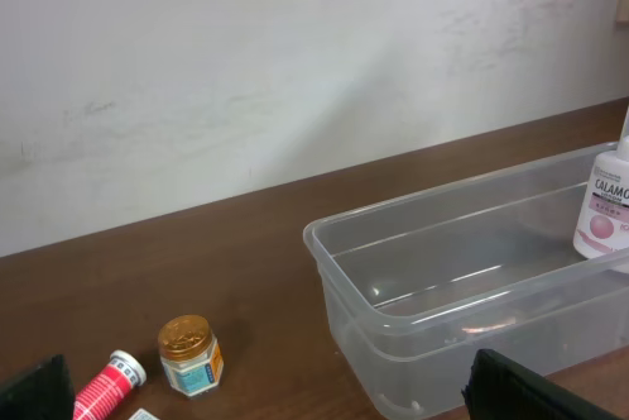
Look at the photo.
1. Pulling the red tube at (x=123, y=375) toward the side edge of the photo it's farthest from: left or right?
Right.
2. Which way should a virtual pan shift the view, right or left, so that the red tube at (x=123, y=375) drifts toward the edge?
Right.
